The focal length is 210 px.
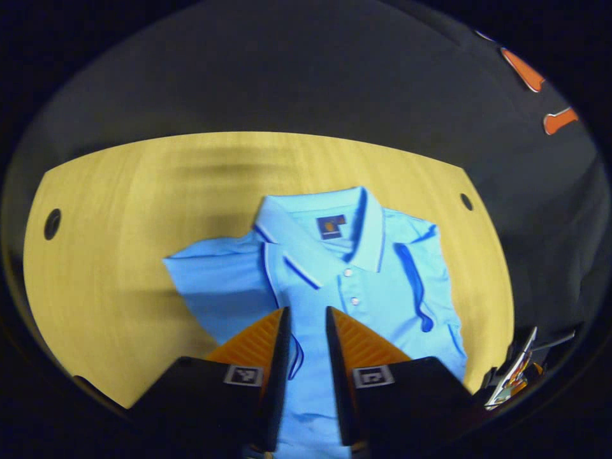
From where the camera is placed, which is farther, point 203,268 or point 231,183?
point 231,183

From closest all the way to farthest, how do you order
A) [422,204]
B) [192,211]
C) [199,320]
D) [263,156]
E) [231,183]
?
[199,320] → [192,211] → [231,183] → [263,156] → [422,204]

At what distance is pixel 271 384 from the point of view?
0.190 ft

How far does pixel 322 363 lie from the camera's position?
17.0cm

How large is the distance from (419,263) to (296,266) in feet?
0.555

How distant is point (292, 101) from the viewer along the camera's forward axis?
0.777ft

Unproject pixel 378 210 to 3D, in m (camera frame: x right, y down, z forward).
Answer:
(0.100, -0.030, 0.268)

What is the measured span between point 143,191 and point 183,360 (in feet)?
0.792

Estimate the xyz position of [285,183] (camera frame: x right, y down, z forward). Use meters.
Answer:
(-0.027, -0.068, 0.262)

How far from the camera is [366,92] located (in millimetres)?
226

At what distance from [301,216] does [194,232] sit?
12.5 cm

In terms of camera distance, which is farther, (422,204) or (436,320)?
(422,204)

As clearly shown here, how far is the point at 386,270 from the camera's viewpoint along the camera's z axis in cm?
24.1

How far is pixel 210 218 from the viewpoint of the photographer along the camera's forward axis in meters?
0.213

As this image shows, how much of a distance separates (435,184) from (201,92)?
0.475 metres

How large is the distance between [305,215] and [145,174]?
0.767ft

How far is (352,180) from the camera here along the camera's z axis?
0.302 m

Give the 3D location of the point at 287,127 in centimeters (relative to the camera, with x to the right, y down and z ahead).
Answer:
(-3.0, -18.8, 29.1)

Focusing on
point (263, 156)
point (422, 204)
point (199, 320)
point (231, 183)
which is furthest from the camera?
point (422, 204)

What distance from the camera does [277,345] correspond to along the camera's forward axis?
0.092m

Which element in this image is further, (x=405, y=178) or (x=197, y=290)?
(x=405, y=178)

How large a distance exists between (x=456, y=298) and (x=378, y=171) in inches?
11.45

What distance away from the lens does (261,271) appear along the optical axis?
19.5 cm
